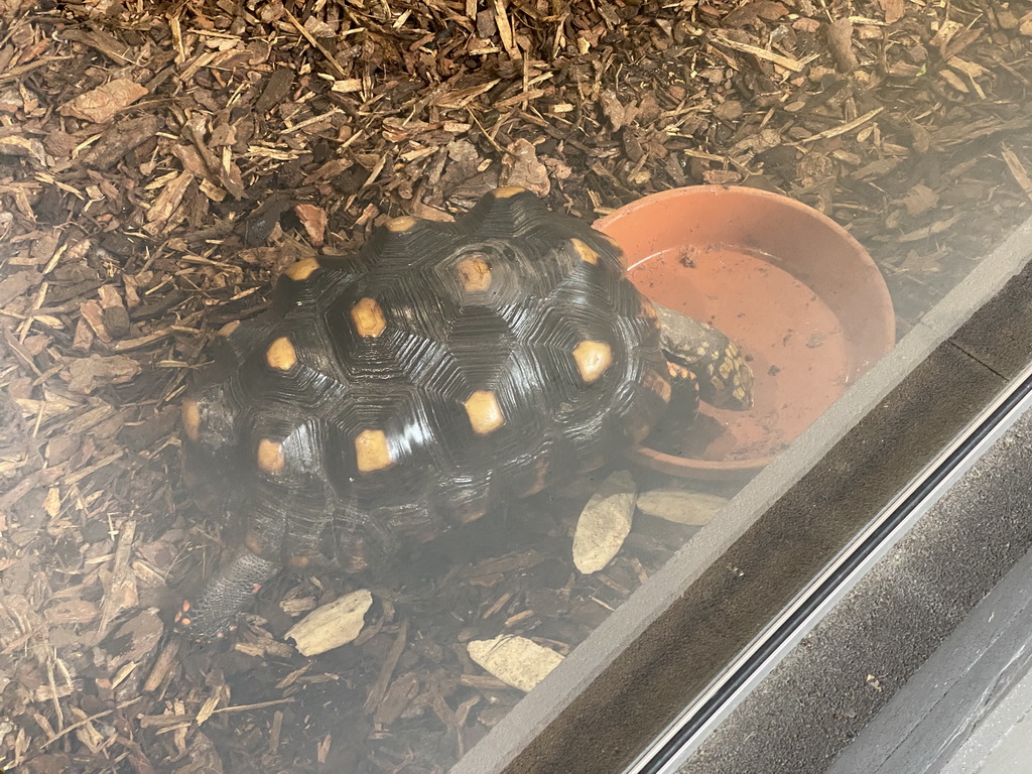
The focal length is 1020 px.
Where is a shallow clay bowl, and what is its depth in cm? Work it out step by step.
Location: (760, 307)
Edge pixels: (707, 185), (803, 429)
Size in the image = √((803 - 707)² + (429 - 185)²) = 262 px
True size ≈ 16.7 cm
Distance from the camera = focal length × true size / size in the image = 1020 × 16.7 / 262 = 65.0 cm
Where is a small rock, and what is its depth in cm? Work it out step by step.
Location: (605, 522)
Edge pixels: (584, 571), (627, 471)
Size in the image = √((627 - 584)² + (571 - 471)²) = 109 px
True size ≈ 6.3 cm
Distance from the camera = focal length × true size / size in the image = 1020 × 6.3 / 109 = 59.0 cm
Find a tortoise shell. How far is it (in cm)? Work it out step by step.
Location: (426, 382)
Edge pixels: (200, 453), (641, 295)
Size in the image = √((641 - 200)² + (453 - 295)²) = 468 px
True size ≈ 29.7 cm
Distance from the camera = focal length × true size / size in the image = 1020 × 29.7 / 468 = 64.7 cm
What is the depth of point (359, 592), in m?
0.583
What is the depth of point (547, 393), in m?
0.662
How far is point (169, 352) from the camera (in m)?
0.659
